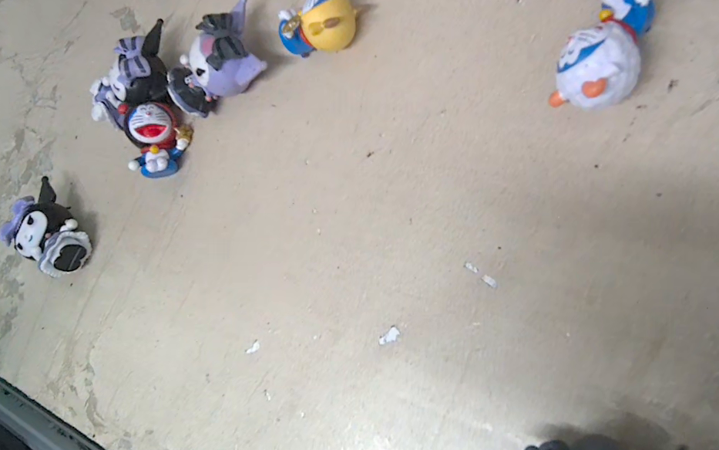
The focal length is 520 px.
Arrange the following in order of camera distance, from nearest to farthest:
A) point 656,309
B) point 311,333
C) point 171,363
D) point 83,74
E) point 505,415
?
point 656,309
point 505,415
point 311,333
point 171,363
point 83,74

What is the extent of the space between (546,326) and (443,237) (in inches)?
2.20

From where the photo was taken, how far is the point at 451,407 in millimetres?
217

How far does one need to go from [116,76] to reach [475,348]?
257 mm

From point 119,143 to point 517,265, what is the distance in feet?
0.939

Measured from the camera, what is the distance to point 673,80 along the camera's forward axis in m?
0.188

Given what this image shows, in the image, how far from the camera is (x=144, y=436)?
1.015ft

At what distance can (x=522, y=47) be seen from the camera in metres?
0.223

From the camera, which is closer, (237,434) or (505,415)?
(505,415)

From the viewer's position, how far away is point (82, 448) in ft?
1.114

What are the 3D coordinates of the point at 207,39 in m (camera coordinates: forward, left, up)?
(0.287, 0.082, 0.095)

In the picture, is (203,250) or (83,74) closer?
(203,250)

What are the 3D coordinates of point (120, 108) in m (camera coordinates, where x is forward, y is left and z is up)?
(0.329, 0.145, 0.068)

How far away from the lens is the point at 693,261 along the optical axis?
177 millimetres

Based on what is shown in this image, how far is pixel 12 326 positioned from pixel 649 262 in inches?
16.47

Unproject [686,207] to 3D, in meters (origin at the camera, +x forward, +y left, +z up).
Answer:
(0.180, -0.119, 0.006)

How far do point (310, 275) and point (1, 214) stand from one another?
1.029 feet

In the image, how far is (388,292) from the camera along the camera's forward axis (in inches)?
9.46

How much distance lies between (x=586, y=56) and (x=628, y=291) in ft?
0.268

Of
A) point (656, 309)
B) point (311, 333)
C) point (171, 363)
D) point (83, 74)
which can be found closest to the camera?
point (656, 309)

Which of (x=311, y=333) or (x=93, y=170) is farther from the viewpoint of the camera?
(x=93, y=170)

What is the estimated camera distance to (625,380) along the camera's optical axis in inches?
7.23

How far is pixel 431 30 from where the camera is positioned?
9.80 inches
